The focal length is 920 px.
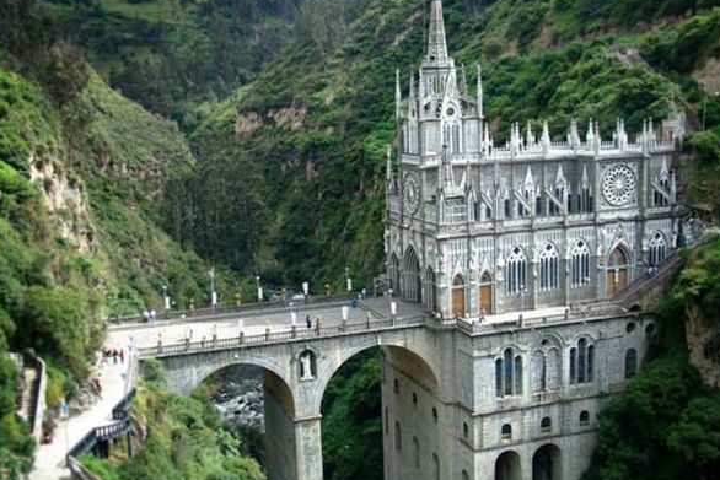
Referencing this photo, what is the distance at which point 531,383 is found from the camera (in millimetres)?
53537

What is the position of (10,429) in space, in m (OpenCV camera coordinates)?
(-11.82, 6.40, 31.11)

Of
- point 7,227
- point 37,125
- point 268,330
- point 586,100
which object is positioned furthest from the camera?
point 586,100

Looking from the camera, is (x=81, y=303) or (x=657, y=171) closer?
(x=81, y=303)

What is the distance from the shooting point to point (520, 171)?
180ft

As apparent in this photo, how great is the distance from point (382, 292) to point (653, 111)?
23.3 m

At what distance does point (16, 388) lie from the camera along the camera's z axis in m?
33.9

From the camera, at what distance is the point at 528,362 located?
174ft

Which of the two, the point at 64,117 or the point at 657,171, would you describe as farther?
the point at 64,117

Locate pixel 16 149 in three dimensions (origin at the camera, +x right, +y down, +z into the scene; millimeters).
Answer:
(-19781, -5237, 52850)

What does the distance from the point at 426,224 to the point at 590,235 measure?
10.5 meters

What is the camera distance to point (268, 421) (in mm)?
57787

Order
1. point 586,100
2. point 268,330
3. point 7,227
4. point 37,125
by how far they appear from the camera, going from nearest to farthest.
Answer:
point 7,227 < point 268,330 < point 37,125 < point 586,100

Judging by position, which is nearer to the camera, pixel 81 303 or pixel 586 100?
pixel 81 303

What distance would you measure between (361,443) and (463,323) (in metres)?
18.6

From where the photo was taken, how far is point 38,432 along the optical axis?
3378 centimetres

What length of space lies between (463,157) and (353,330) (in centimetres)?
1195

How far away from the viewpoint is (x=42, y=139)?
5998 centimetres

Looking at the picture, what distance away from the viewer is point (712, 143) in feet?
188

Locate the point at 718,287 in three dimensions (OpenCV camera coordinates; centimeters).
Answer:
(1931, 258, 5030)

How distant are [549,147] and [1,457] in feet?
122

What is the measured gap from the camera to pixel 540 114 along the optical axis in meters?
79.6

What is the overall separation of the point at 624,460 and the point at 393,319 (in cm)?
1507
